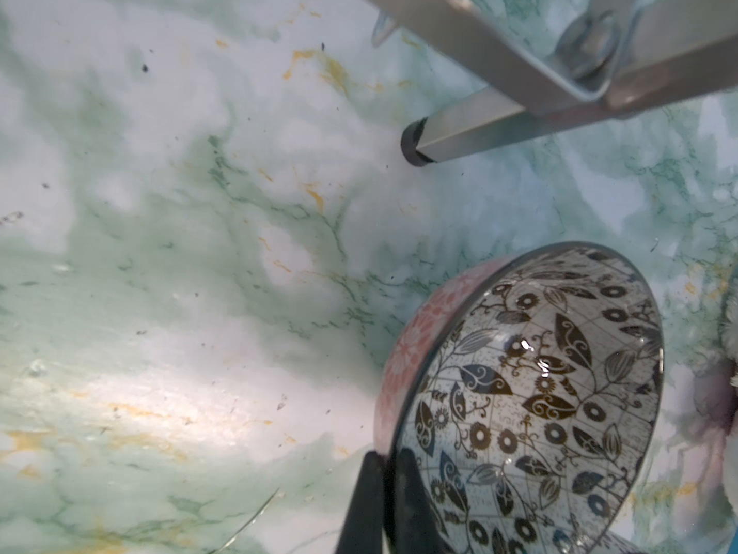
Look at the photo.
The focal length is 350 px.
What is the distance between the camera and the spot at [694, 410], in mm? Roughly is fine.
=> 267
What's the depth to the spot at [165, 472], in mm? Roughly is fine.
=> 130
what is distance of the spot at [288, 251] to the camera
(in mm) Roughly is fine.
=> 133
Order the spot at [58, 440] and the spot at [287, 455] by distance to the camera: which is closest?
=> spot at [58, 440]
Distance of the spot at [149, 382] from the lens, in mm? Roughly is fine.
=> 123
